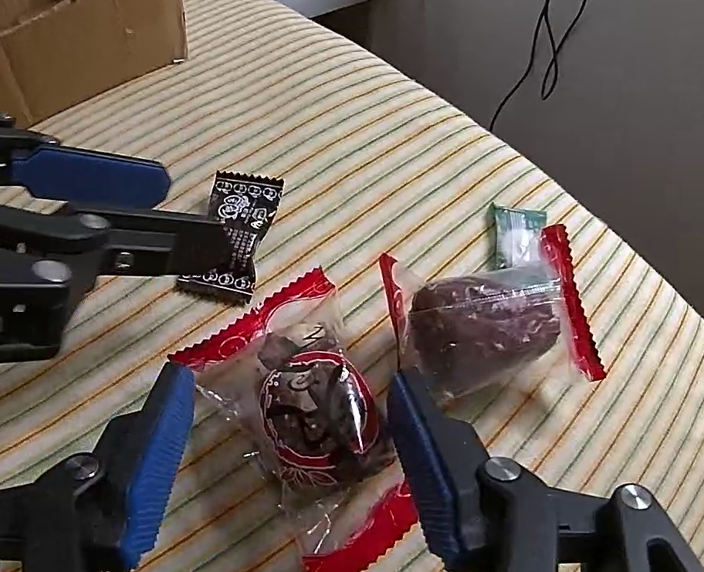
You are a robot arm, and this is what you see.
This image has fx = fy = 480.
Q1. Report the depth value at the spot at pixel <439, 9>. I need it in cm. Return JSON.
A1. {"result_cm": 53.0}

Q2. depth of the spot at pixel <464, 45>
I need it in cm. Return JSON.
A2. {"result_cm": 53.9}

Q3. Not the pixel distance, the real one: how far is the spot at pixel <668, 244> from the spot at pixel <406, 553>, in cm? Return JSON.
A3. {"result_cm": 49.6}

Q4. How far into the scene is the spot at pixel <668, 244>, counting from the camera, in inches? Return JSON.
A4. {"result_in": 18.1}

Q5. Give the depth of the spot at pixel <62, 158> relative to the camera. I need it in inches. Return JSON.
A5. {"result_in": 5.0}

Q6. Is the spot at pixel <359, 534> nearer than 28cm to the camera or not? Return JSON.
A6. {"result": true}

